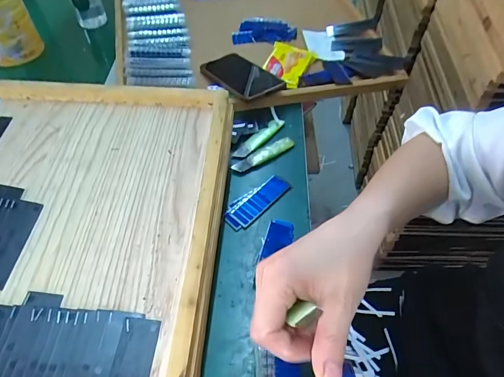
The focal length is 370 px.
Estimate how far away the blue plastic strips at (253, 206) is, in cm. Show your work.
Edge pixels: (228, 224), (281, 177)
Real size across the line of sight ≈ 9.4 cm
Size in pixels = √((281 − 228)² + (224 − 177)²) = 71 px
Depth = focal length × real size / size in pixels = 370 × 9.4 / 71 = 49.0 cm
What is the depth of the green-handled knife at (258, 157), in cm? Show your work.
Edge pixels: (233, 170), (292, 140)
Real size across the line of sight ≈ 9.8 cm
Size in pixels = √((292 − 233)² + (170 − 140)²) = 66 px
Depth = focal length × real size / size in pixels = 370 × 9.8 / 66 = 54.9 cm
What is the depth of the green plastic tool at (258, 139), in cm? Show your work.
Edge pixels: (235, 157), (282, 120)
Real size across the line of sight ≈ 9.2 cm
Size in pixels = √((282 − 235)² + (157 − 120)²) = 60 px
Depth = focal length × real size / size in pixels = 370 × 9.2 / 60 = 56.7 cm
